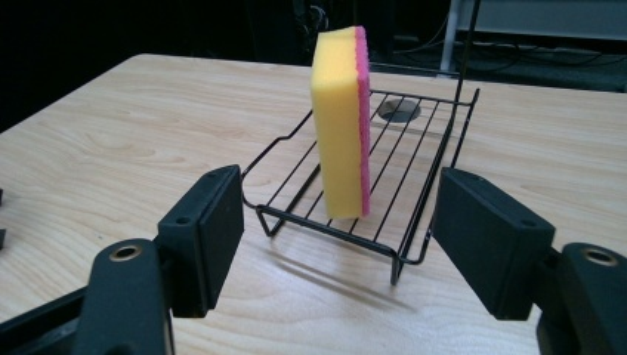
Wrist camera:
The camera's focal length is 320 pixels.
The spot at [144, 119] has a depth from the camera of 454 mm.
The spot at [286, 113] lies at roughly 410 mm from the camera.
The camera depth at the spot at [470, 298] is 214 mm.
In this image, the depth of the spot at [580, 127] is roughly 315 mm.
The estimated distance from the spot at [544, 193] to the spot at [194, 19] is 1593 mm.
The spot at [144, 119] and the spot at [580, 127] sit about 523 mm from each other.
Judging by eye, the spot at [376, 292] is 226 mm from the camera.
Between the spot at [544, 193] and the spot at [194, 19], the object deeper in the scene is the spot at [194, 19].
